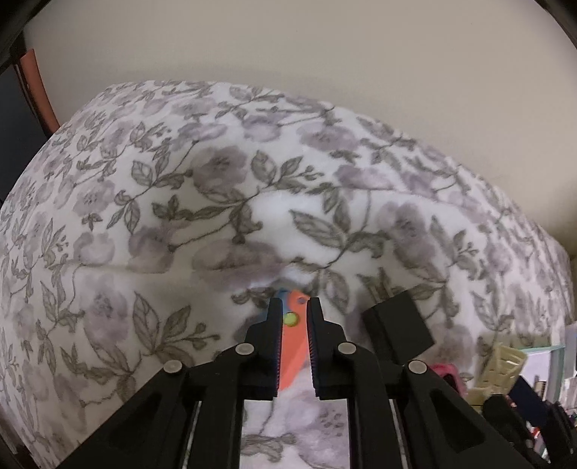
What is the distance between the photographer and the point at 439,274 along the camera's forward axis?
0.19m

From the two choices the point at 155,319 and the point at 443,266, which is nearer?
the point at 155,319

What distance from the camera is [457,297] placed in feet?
0.60

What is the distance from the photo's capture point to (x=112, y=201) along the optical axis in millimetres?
206

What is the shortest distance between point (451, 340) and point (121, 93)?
0.69 metres

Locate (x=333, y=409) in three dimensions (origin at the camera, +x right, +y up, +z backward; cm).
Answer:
(3.3, -13.0, -13.5)

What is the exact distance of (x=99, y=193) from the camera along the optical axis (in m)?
0.21

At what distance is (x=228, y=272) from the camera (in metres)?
0.18

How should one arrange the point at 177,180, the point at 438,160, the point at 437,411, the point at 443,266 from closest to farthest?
the point at 437,411 < the point at 443,266 < the point at 177,180 < the point at 438,160

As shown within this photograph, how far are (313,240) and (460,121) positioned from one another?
30.3 centimetres

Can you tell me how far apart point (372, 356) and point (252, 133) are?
26.8cm

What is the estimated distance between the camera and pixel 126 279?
0.16m

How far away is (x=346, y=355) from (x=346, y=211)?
0.534 ft

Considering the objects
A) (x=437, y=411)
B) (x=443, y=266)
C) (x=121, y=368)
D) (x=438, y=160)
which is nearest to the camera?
(x=437, y=411)

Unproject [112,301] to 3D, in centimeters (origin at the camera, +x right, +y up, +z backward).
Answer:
(-15.5, -5.6, -15.4)

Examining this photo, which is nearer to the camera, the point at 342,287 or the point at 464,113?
the point at 342,287

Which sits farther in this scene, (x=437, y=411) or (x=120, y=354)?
(x=120, y=354)

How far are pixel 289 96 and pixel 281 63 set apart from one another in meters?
0.06

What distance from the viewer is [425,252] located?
20.2 centimetres

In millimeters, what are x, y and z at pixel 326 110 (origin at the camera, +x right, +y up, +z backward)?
(54, 182, -302)

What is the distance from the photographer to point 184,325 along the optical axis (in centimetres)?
15.7

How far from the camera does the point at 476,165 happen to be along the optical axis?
0.929 ft
